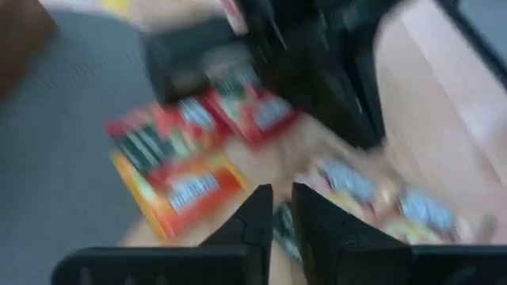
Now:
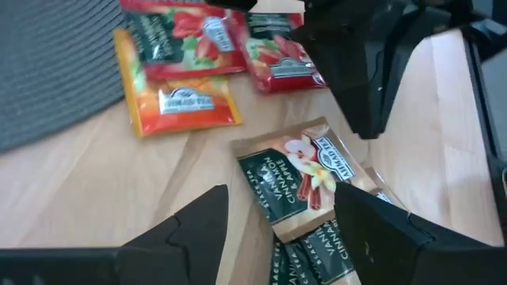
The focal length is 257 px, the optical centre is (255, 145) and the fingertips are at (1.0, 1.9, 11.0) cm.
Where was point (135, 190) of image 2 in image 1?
out of view
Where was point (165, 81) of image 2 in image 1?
[169, 181]
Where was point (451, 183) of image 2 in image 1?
[481, 136]
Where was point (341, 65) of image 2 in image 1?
[312, 97]
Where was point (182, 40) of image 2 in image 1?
[169, 138]
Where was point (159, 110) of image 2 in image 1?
[174, 211]
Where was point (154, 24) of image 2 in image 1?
[141, 135]
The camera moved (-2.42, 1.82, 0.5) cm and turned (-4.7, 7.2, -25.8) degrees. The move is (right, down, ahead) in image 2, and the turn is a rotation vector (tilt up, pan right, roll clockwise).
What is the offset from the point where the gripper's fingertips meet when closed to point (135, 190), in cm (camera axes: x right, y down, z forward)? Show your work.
Match in image 1: out of view, so can't triangulate
Depth: about 13.3 cm
Right of the camera = (x - centre x) * depth / focal length = (135 - 255) * 13.3 / 257 = -6.2 cm
Down from the camera = (y - centre y) * depth / focal length = (190 - 145) * 13.3 / 257 = 2.3 cm
From the fingertips = (right, down, depth) - fingertips = (-6.2, 2.3, 13.3) - (1.0, 1.9, 11.0) = (-7.2, 0.4, 2.3) cm
Is that point where the fingertips would close? no
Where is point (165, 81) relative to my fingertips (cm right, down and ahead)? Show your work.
Match in image 1: (169, 181)
Lens distortion: small
With the camera's turn undone = (169, 181) rotated by (4.7, -7.2, 25.8) degrees = (130, 111)
Parallax in x = 130 - 165 = -35 px
Pixels from centre = 130 - 255 = -125 px
Depth = (focal length * move right - pixels from centre * move ahead) / parallax = (257 * (-2.42) - (-125) * 0.5) / (-35) = (-621.94 - (-62.5)) / (-35) = -559.44 / (-35) = 16.0 cm
Right of the camera = (x - centre x) * depth / focal length = (165 - 255) * 16.0 / 257 = -5.6 cm
Down from the camera = (y - centre y) * depth / focal length = (81 - 145) * 16.0 / 257 = -4.0 cm
From the fingertips = (right, down, depth) - fingertips = (-5.6, -4.0, 16.0) - (1.0, 1.9, 11.0) = (-6.6, -5.9, 5.0) cm
Is that point where the fingertips would close? no
